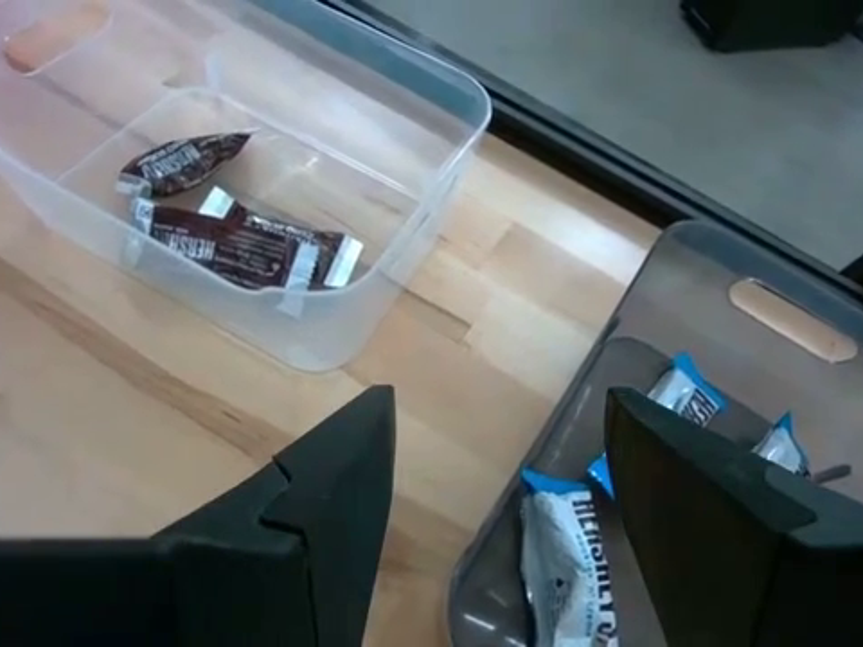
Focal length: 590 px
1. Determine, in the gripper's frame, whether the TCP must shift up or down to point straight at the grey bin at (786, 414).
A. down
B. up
A
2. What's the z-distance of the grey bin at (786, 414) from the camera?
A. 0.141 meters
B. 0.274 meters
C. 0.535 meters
B
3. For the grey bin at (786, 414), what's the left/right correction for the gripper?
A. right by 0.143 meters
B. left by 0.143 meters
A
